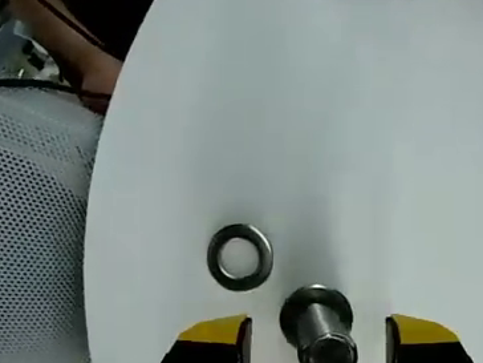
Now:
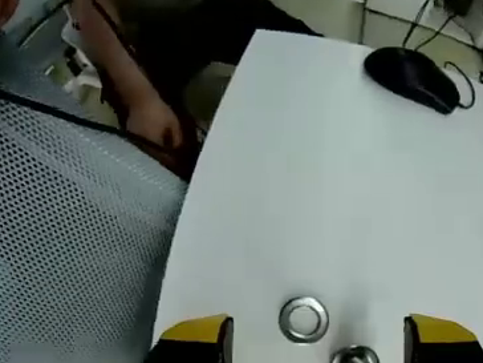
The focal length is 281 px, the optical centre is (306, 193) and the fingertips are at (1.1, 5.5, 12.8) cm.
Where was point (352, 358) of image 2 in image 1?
[308, 309]
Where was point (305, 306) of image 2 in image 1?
[240, 237]
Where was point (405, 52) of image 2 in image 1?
out of view
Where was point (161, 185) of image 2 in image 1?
[74, 126]
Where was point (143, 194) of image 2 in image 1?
[60, 140]
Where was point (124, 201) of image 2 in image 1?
[43, 153]
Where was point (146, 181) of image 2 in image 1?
[63, 126]
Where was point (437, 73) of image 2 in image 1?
out of view
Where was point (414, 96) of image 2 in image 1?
out of view
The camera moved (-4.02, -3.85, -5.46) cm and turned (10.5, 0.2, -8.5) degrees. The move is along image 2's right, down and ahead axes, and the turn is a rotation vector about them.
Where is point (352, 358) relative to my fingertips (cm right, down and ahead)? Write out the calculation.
In image 1: (308, 309)
Lens distortion: too large to triangulate
Depth ≈ 17.3 cm
Right of the camera ≈ 3.2 cm
Down from the camera ≈ 11.7 cm
From the fingertips = (right, down, depth) - fingertips = (3.2, 11.7, 17.3) - (1.1, 5.5, 12.8) = (2.1, 6.2, 4.5) cm
Between the fingers? no
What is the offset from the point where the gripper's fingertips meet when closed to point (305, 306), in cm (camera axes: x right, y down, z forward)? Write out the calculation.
In image 1: (240, 237)
Lens distortion: small
Without the rotation = (240, 237) rotated by (-10.5, -0.2, 8.5) degrees = (226, 281)
Disparity in x = 226 - 305 = -79 px
Pixels from centre = 226 - 306 = -80 px
Depth = (focal length × move right - pixels from centre × move ahead) / disparity = (281 × (-4.02) - (-80) × (-5.46)) / (-79) = (-1129.62 - 436.8) / (-79) = -1566.42 / (-79) = 19.8 cm
Right of the camera ≈ -0.1 cm
Down from the camera ≈ 8.5 cm
From the fingertips = (right, down, depth) - fingertips = (-0.1, 8.5, 19.8) - (1.1, 5.5, 12.8) = (-1.2, 3.0, 7.0) cm
Between the fingers? no
